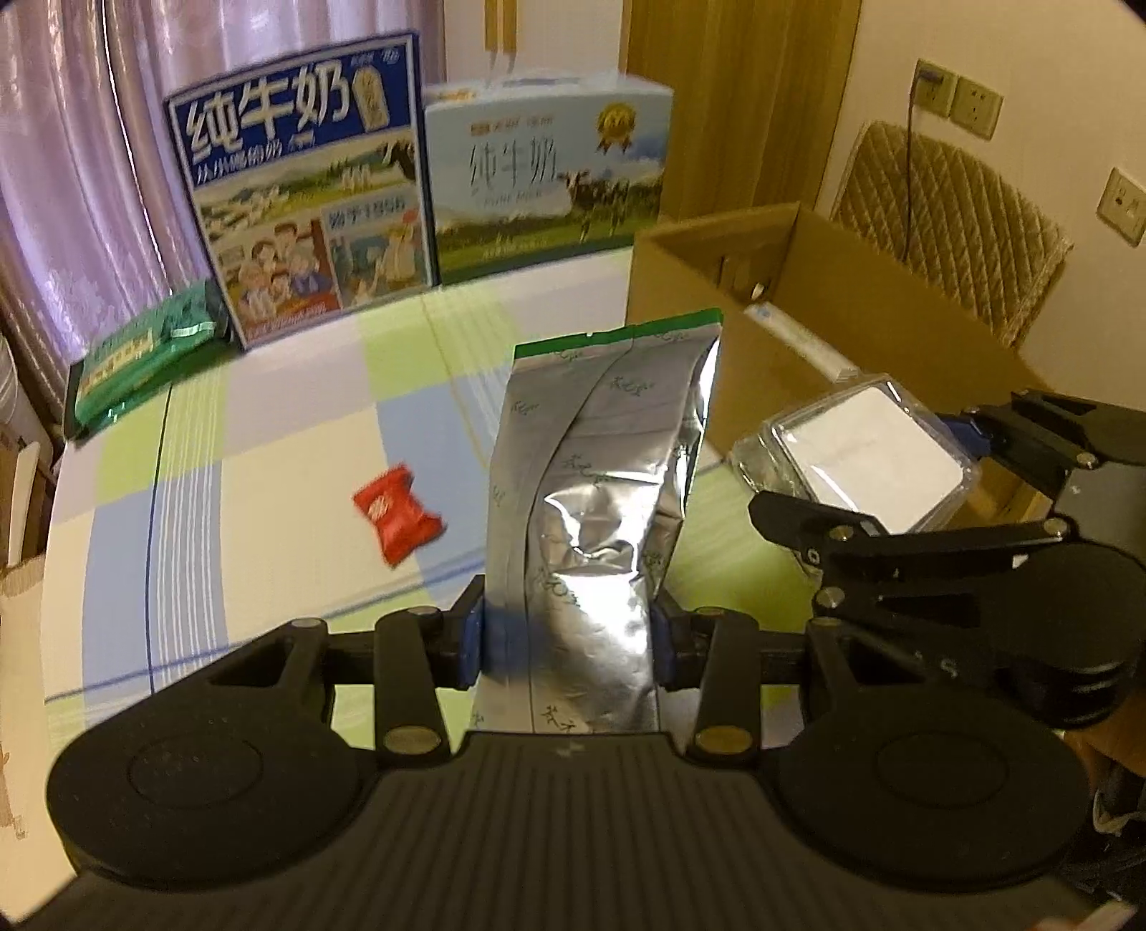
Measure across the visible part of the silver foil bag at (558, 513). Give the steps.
Actual size: about 4.7 cm
Opposite edges: (489, 503), (678, 532)
Apparent size = sqrt((678 - 489)^2 + (532 - 503)^2) = 191 px
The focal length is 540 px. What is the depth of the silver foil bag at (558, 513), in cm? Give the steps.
Distance from the camera = focal length * actual size / apparent size = 540 * 4.7 / 191 = 13.3 cm
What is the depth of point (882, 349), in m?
0.440
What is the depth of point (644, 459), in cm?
12.0
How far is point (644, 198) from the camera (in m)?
0.560
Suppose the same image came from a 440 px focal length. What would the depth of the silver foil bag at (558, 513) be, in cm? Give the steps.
Distance from the camera = focal length * actual size / apparent size = 440 * 4.7 / 191 = 10.8 cm
